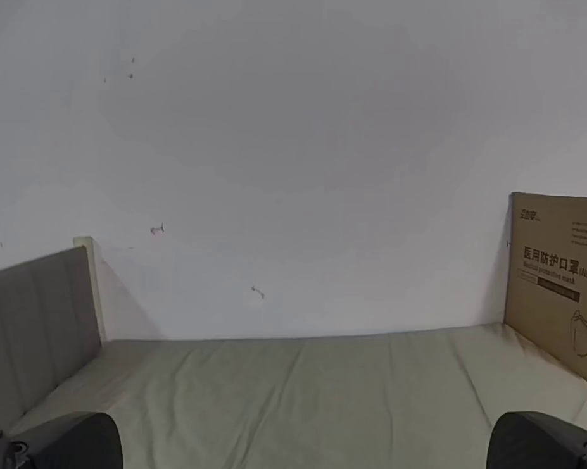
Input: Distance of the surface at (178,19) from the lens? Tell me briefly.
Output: Close to 108.4 cm.
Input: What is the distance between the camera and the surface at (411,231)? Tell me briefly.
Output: I'd estimate 118.0 cm.
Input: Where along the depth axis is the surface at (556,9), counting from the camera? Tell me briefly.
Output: Roughly 106.4 cm from the viewpoint.
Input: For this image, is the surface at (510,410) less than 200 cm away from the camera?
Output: Yep.
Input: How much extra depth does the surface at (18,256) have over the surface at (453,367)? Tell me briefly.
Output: Just about 25.6 cm.
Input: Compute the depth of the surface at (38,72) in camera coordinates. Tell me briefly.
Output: Close to 108.1 cm.
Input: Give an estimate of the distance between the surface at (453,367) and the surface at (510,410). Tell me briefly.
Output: Around 24.8 cm, point to point.
